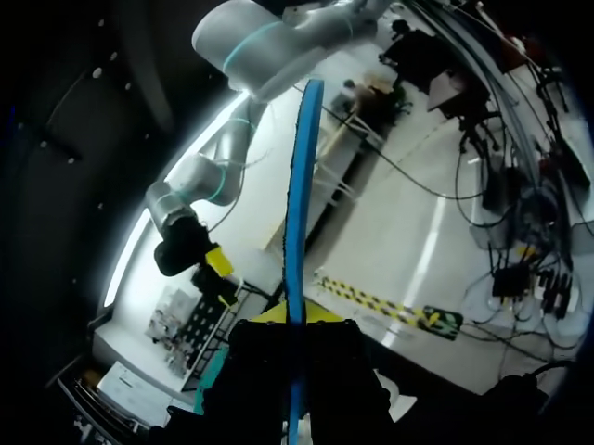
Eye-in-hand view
The point at (152, 244) or the point at (463, 195): which one is farther away from the camera? Tell me briefly. Farther: the point at (152, 244)
Determine whether the point at (138, 283) is positioned farther from the camera than the point at (262, 121). No.
Please give distance of the point at (259, 227) from the point at (463, 195). (in metres) Round it. Tell me briefly. Estimated: 2.7m.
Compute the depth of the point at (327, 240) in camera coordinates. (in metres) Round it. Tell me briefly. I'd estimate 2.9m.
depth of the point at (380, 92)
(in metres) Round it. Tell me briefly. Estimated at 2.8m.
Distance from the point at (138, 283) to the point at (327, 240)? (in metres) Round it. Tell me briefly. About 3.3m apart.
Tell me the distance between the camera and the point at (259, 227). (in metres) Round it. Tell me briefly. Its depth is about 3.0m.
Compute the norm of the vector from the point at (380, 92) to the point at (152, 244). (in metres) Round it. Tell me briefly. The distance is about 4.8m.
